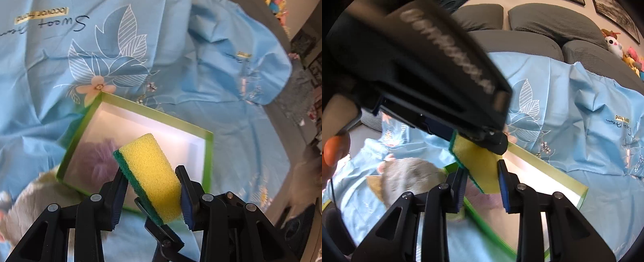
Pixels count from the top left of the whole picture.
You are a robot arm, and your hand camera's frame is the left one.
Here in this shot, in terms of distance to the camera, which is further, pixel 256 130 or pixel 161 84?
pixel 256 130

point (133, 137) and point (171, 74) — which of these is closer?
point (133, 137)

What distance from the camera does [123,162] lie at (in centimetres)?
9.7

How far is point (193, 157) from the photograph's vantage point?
1.207 ft

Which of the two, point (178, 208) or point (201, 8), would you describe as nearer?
point (178, 208)

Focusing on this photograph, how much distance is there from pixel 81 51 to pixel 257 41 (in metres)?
0.583

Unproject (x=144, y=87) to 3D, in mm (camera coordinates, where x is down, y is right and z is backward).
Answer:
(-101, -39, -336)

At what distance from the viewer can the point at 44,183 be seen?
172 mm

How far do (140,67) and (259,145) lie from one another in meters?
0.513

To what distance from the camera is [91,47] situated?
0.200m

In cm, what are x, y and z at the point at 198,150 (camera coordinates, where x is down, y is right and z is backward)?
(5.0, 9.7, -37.5)

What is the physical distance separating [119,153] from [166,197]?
0.044 metres

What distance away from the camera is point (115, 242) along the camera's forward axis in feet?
0.727

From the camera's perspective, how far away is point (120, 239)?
227 millimetres

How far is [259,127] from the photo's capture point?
1.851 feet

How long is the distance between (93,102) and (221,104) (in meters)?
0.456

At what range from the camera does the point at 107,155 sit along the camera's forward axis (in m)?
0.264
